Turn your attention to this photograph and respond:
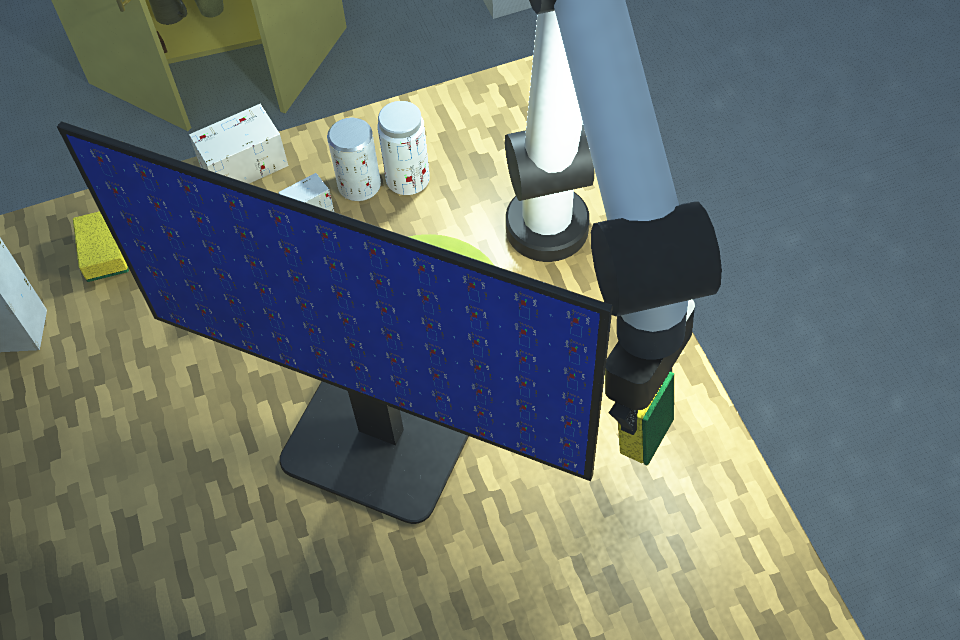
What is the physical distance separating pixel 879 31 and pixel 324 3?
1422mm

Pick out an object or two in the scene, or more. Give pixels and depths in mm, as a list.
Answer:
- can (354, 159): 1683 mm
- monitor (359, 327): 1274 mm

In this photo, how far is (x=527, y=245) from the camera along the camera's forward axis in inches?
65.96

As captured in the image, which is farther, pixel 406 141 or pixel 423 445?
pixel 406 141

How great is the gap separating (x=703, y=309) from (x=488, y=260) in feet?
3.310

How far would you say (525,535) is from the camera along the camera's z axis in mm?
1475

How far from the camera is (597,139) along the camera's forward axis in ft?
3.733

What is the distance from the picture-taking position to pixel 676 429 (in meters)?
1.547

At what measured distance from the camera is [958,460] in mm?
2352

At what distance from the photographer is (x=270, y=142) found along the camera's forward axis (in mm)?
1751

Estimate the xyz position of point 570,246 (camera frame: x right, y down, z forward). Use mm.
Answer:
(131, -106, 1676)

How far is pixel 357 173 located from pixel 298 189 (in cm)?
9.0

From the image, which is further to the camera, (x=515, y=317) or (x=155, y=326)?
(x=155, y=326)

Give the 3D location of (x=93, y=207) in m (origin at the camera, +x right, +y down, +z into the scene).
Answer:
(-0.593, -0.173, 1.781)

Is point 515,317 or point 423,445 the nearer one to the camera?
point 515,317

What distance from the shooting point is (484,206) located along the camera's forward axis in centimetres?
175.7

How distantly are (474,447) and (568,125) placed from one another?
439 millimetres

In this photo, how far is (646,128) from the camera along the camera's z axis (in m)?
1.129
